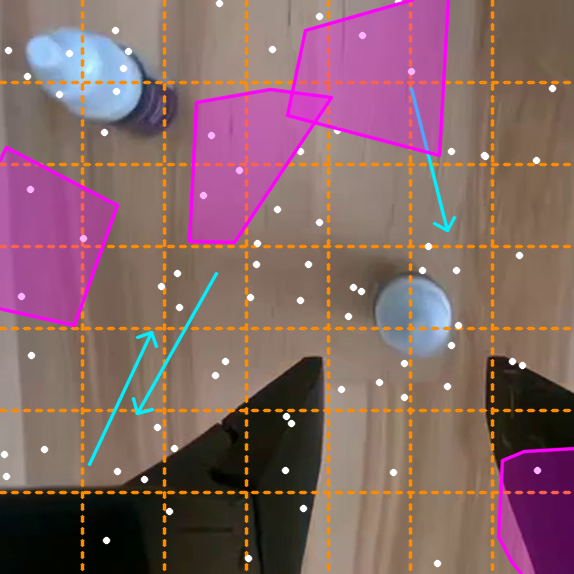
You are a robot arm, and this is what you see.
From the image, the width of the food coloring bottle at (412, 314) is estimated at 0.7 in.
